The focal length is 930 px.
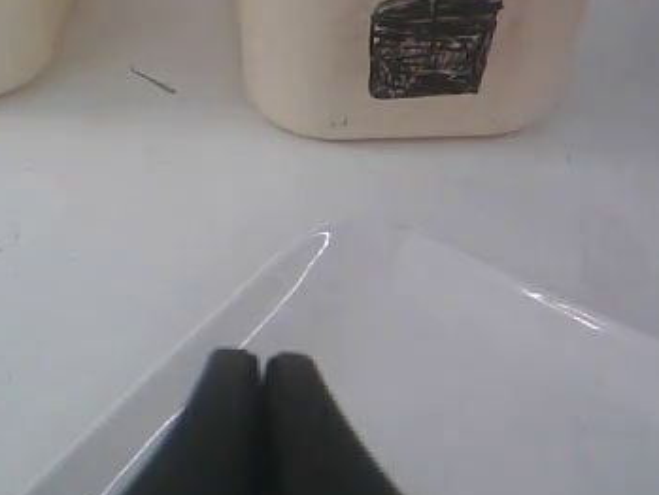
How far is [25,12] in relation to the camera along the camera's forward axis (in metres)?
0.443

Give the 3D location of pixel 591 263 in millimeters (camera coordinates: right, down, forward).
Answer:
(108, 6, 398)

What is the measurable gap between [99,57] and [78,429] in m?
0.258

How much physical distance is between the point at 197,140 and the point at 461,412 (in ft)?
0.640

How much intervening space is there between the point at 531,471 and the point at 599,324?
0.242ft

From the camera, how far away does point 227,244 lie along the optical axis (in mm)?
395

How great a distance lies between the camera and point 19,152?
1.437 ft

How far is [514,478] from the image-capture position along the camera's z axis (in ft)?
1.038

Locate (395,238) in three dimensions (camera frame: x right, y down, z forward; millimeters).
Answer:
(28, -4, 401)

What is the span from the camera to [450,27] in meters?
0.403

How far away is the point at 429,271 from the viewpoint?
1.269 feet

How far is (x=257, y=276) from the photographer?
1.245 feet

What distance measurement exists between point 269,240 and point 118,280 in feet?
0.218

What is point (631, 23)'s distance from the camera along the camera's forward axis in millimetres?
564

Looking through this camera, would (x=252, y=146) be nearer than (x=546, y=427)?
No

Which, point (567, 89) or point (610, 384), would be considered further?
point (567, 89)

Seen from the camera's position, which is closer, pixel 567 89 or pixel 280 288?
pixel 280 288

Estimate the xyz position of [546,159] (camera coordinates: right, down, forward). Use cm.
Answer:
(10.3, -4.2, 45.3)

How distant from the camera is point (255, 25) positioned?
42.3 centimetres

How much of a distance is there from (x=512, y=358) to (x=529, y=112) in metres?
0.147

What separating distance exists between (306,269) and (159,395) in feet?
0.279
